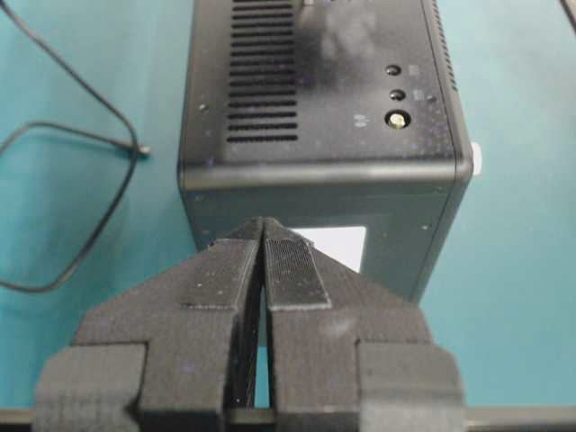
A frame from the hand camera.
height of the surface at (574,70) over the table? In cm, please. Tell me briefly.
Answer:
It's 0.0 cm up.
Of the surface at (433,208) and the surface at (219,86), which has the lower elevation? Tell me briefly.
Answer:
The surface at (433,208) is lower.
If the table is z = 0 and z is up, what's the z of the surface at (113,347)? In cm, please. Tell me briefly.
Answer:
Its height is 32.0 cm.
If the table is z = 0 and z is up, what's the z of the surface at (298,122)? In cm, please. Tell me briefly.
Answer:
Its height is 20.1 cm.
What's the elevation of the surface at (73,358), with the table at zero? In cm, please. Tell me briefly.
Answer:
Its height is 32.1 cm.
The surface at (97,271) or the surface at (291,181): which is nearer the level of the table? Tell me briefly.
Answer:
The surface at (97,271) is lower.
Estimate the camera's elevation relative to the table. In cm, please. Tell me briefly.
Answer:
It's 38.6 cm up.
